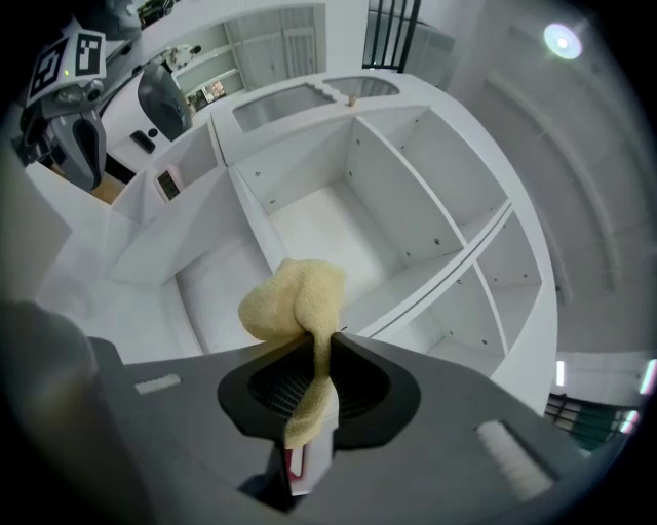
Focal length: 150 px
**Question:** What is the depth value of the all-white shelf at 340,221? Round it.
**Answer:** The depth is 50 cm.

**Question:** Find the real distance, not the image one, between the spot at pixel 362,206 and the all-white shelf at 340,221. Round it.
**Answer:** About 10 cm apart.

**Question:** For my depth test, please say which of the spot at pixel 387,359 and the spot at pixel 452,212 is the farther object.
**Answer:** The spot at pixel 452,212 is the more distant one.

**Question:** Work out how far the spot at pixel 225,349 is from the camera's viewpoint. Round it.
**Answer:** Depth: 43 cm.

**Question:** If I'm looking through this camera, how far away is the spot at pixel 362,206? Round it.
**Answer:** 51 cm from the camera.

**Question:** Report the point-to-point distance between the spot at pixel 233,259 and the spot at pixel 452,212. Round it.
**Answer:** About 82 cm.

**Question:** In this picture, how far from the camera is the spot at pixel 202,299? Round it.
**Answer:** Depth: 46 cm.

